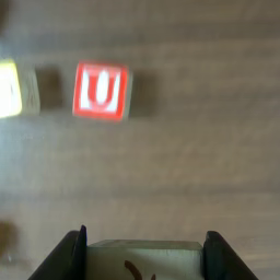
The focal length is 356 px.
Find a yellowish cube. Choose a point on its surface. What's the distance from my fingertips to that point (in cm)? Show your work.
Where the fingertips would meet: pixel (144, 249), depth ~ 9.5 cm
Yellowish cube: pixel (3, 91), depth ~ 21.2 cm
Forward = object depth - fingertip depth = 21.2 - 9.5 = 11.7 cm
Right of the fingertips ~ -8.4 cm
Down from the fingertips ~ -5.2 cm
Distance = sqrt(forward**2 + right**2 + down**2) = sqrt(11.7**2 + (-8.4)**2 + (-5.2)**2) = 15.3 cm
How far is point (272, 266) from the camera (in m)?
0.234
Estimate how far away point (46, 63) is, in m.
0.240
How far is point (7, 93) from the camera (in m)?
0.212
